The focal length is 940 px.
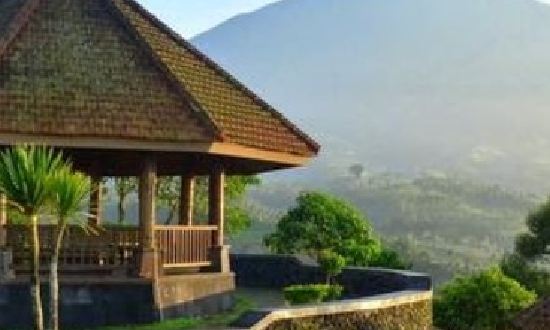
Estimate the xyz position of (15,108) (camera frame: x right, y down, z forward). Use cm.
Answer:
(-417, -91, 1546)

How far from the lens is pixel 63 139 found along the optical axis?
1542cm

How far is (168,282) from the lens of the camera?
1751cm

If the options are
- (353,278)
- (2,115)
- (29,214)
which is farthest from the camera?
(353,278)

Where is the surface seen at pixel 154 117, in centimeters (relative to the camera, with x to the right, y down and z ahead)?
(-203, -81, 1616)

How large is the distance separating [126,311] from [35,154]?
4.41 meters

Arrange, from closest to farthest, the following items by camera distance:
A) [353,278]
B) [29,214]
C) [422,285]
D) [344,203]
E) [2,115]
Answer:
1. [29,214]
2. [2,115]
3. [422,285]
4. [353,278]
5. [344,203]

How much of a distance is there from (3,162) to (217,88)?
274 inches

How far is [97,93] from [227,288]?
5338mm

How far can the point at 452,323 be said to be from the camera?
2431 centimetres

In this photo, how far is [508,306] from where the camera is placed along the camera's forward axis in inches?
932

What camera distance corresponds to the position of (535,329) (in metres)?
19.4

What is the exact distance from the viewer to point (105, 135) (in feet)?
50.8

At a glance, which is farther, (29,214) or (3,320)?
(3,320)

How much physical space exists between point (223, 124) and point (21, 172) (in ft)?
17.0

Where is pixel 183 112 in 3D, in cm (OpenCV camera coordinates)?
(-158, -90, 1642)

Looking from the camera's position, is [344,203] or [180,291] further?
[344,203]

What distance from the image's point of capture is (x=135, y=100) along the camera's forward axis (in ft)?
53.8

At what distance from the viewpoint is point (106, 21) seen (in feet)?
60.4

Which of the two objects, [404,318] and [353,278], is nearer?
[404,318]

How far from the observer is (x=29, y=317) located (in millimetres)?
16609

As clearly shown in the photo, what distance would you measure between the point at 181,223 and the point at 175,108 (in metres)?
4.47

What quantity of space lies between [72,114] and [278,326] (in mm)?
4991
